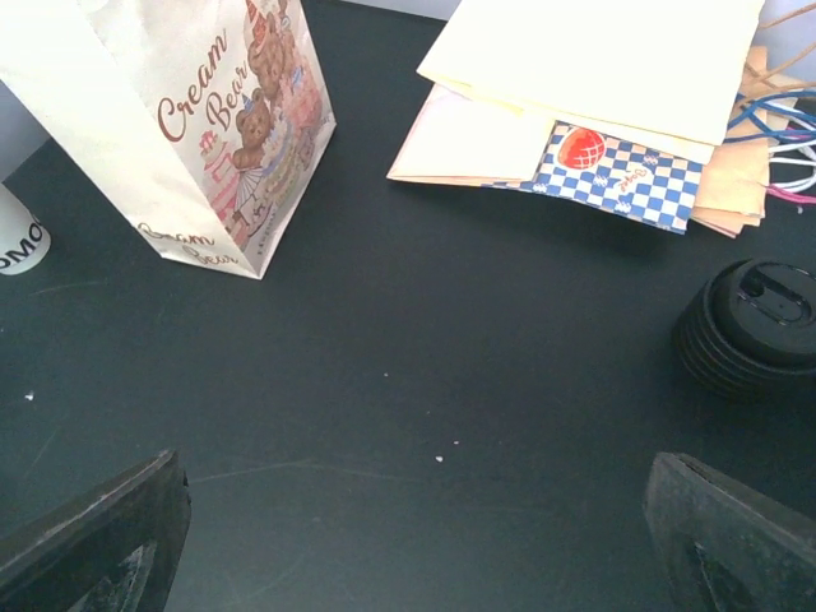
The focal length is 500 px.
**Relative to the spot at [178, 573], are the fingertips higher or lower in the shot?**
The fingertips are higher in the shot.

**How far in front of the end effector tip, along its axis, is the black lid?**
Approx. 8.8 inches.

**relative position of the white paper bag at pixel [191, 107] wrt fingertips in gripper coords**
Approximately 5.9 inches to the left, 1.9 inches up and 11.1 inches forward.

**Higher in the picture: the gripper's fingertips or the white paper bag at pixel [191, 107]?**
In the picture, the white paper bag at pixel [191, 107] appears higher than the gripper's fingertips.

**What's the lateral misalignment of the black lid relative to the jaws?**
9.0 inches to the right.

